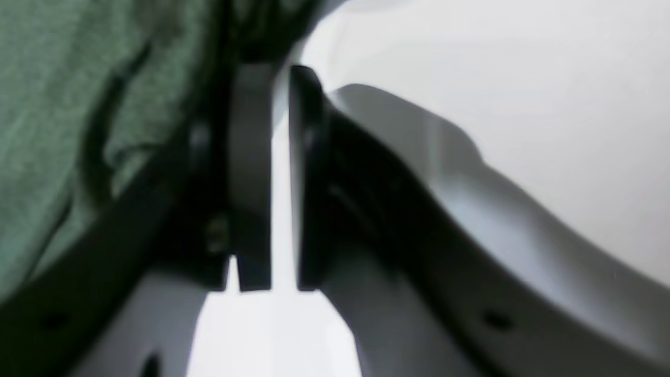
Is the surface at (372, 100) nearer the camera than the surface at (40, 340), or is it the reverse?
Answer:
surface at (40, 340)
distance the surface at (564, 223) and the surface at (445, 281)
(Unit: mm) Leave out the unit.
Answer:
43
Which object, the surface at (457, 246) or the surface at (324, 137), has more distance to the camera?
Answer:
surface at (324, 137)
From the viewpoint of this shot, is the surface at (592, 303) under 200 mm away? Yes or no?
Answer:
yes
